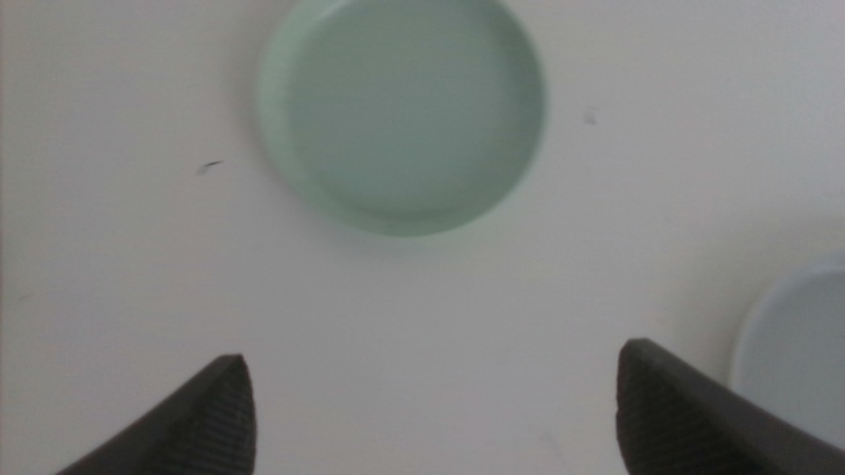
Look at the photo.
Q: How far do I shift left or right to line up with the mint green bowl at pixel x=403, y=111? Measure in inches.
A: left 0.6 inches
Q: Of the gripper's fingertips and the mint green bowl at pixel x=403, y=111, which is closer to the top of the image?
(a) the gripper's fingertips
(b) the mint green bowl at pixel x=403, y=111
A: (b) the mint green bowl at pixel x=403, y=111
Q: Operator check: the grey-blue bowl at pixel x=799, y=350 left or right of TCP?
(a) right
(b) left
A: (a) right
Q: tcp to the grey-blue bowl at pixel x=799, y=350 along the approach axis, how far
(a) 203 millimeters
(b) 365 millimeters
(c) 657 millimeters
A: (a) 203 millimeters
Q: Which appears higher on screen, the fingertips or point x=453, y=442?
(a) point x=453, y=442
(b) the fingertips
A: (b) the fingertips
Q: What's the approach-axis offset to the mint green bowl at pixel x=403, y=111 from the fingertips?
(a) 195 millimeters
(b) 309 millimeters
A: (b) 309 millimeters
